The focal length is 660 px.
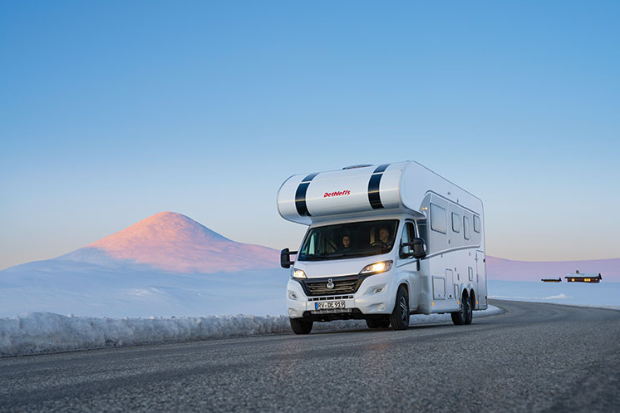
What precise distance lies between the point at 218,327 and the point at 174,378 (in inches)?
299

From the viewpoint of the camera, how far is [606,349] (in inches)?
255

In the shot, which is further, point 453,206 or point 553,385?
point 453,206

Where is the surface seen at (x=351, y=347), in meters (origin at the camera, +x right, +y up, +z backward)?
(0.47, -1.63, -7.59)

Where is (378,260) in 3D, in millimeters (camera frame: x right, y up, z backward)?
(1310, -1033, -12609)

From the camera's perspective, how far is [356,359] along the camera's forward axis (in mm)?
5962

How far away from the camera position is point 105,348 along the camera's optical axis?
951 cm

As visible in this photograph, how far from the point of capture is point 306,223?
14415mm

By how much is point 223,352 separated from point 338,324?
8.42 m

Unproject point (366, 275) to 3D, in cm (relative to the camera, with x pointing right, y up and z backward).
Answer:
(106, -131, -1249)

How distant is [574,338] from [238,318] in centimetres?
686

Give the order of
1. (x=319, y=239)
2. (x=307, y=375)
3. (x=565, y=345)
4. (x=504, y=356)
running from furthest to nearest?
(x=319, y=239) > (x=565, y=345) > (x=504, y=356) > (x=307, y=375)

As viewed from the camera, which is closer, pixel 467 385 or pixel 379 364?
pixel 467 385

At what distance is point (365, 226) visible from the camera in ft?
43.8

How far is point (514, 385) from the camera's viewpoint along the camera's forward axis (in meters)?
4.00

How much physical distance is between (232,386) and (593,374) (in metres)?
2.44

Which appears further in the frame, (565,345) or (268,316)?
(268,316)

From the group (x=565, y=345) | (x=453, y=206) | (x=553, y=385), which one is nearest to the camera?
(x=553, y=385)

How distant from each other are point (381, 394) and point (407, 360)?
2073 millimetres

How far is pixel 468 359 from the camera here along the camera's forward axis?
564 centimetres

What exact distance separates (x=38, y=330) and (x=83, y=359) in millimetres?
2351

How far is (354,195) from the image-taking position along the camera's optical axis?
43.2 ft

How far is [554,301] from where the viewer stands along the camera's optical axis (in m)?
50.8
